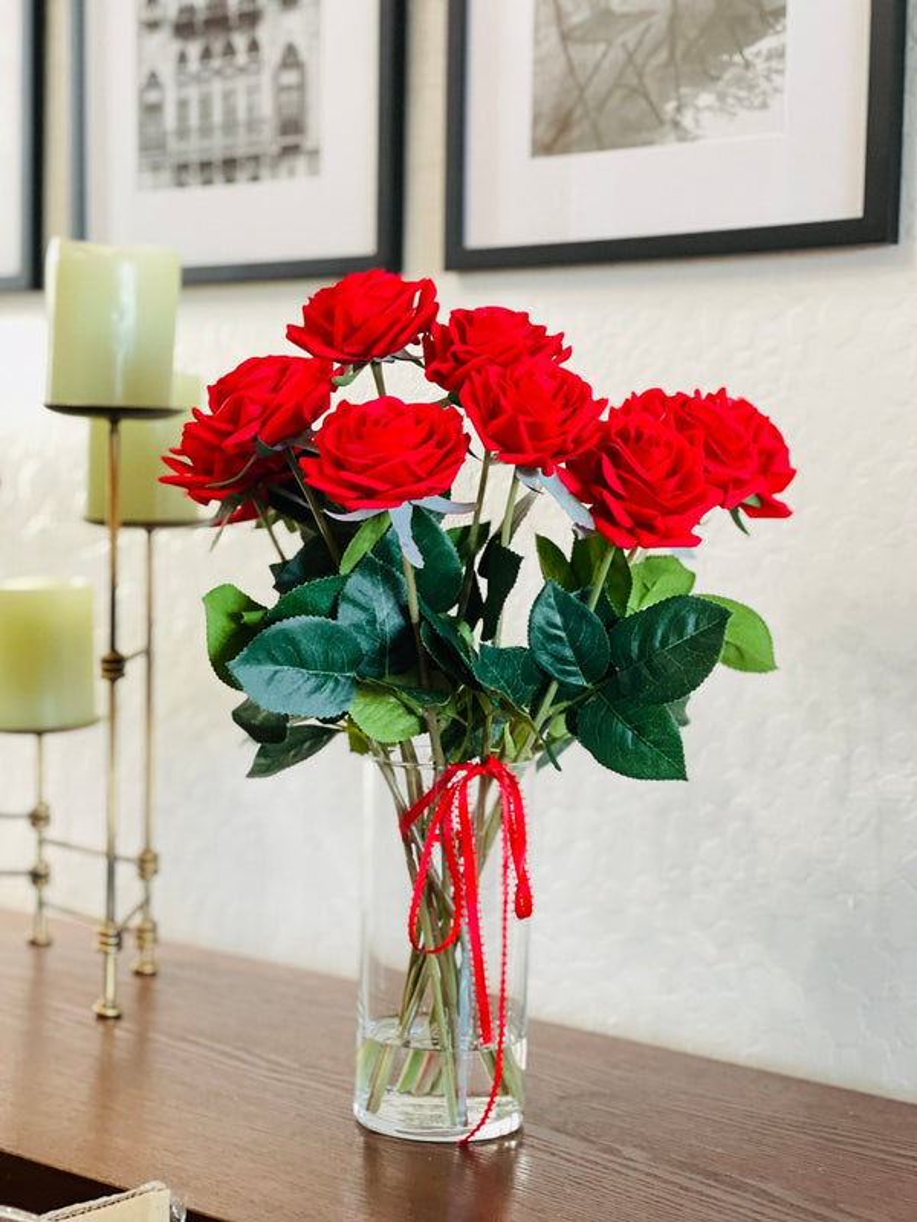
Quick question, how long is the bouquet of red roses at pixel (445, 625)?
around 0.48 m
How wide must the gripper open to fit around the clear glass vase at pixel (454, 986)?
I'd put it at 0.10 m.
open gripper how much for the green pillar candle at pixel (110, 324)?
Just about 0.09 m.
